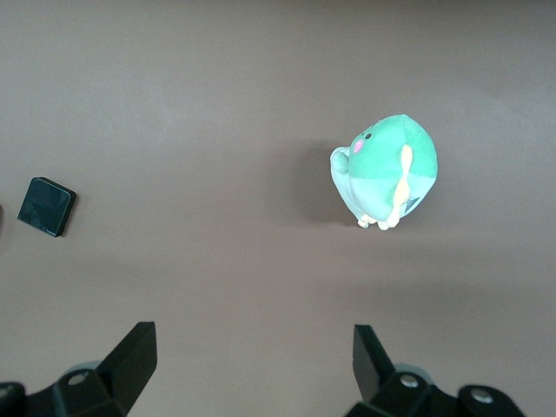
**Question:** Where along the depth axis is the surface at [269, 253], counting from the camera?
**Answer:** 57 cm

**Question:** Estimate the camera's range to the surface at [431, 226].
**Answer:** 56 cm

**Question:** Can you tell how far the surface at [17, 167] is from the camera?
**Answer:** 57 cm

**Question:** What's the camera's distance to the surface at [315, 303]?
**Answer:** 58 cm

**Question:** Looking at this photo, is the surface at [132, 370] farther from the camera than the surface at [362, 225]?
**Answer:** No

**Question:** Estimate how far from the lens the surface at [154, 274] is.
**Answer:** 59 cm

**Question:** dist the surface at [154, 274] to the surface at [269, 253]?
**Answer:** 21 cm

